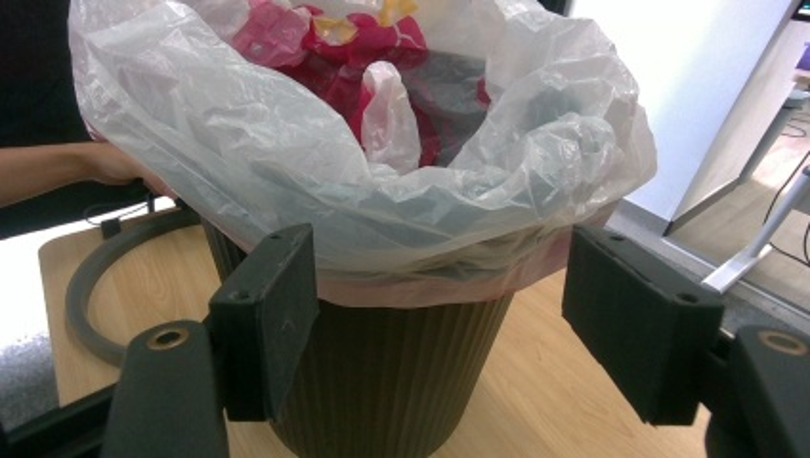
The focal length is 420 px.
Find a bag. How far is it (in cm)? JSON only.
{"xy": [442, 233], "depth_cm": 13.6}
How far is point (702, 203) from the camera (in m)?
1.85
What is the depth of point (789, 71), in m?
1.62
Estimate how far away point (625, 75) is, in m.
0.23
